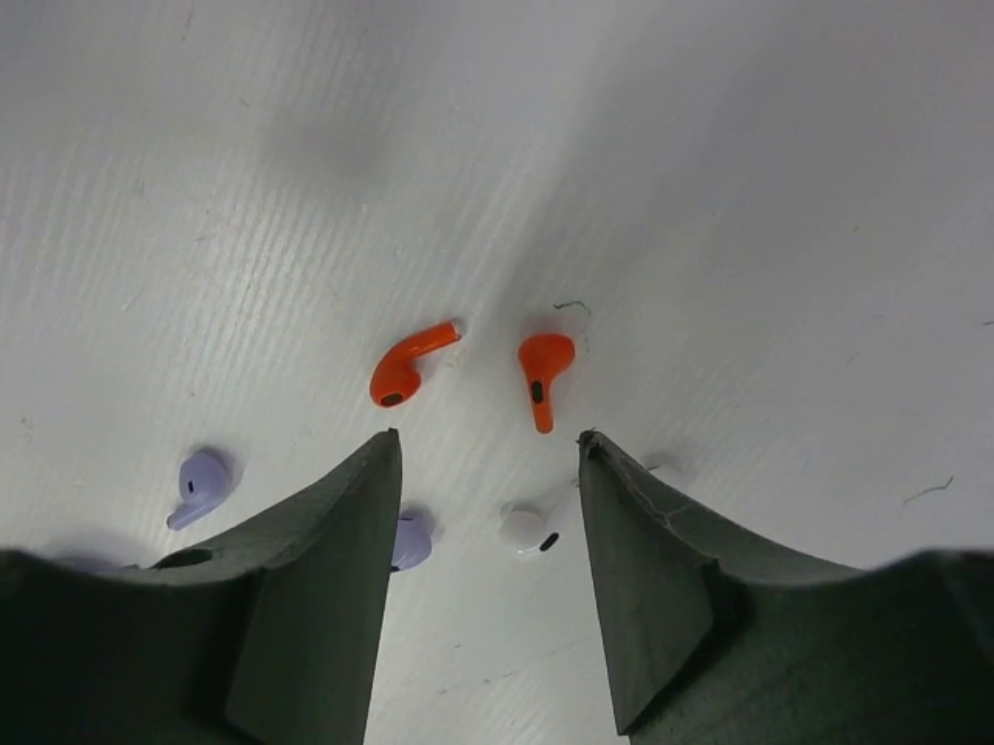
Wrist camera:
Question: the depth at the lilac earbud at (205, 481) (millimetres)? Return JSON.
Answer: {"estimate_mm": 188}

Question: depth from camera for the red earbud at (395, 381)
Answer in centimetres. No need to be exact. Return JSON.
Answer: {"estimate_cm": 17}

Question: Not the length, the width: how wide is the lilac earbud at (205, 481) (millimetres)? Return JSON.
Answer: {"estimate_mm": 14}

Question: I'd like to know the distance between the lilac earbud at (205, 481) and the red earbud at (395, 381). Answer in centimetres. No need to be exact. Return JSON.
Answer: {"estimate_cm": 7}

